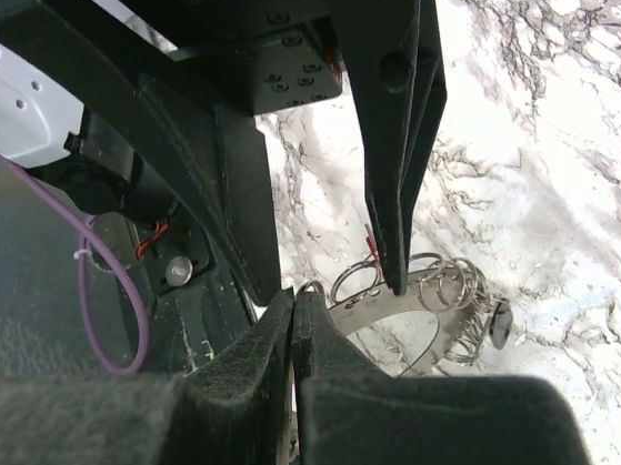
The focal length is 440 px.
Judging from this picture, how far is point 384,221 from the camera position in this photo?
0.131 m

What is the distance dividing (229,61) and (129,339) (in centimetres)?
36.0

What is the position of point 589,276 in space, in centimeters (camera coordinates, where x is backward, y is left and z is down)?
(-29.7, -19.4, 3.1)

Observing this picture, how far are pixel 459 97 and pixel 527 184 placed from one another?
9.9 centimetres

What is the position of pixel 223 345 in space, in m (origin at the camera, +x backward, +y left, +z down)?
(-0.388, 0.077, 0.101)

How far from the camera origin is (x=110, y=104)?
117 mm

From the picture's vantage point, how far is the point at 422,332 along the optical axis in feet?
1.073

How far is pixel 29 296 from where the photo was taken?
49.5 centimetres

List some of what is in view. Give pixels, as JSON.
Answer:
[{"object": "band", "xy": [449, 292]}]

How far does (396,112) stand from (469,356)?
24.7 centimetres

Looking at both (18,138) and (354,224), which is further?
(354,224)

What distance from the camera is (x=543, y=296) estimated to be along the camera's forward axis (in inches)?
11.96

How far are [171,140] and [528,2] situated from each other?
1.262 ft

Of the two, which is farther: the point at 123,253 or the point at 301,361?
the point at 123,253

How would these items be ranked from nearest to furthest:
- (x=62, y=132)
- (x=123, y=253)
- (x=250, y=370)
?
(x=250, y=370) < (x=62, y=132) < (x=123, y=253)

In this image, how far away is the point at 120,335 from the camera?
43.1cm

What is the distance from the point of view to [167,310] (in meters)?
0.419

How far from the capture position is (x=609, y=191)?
309 mm
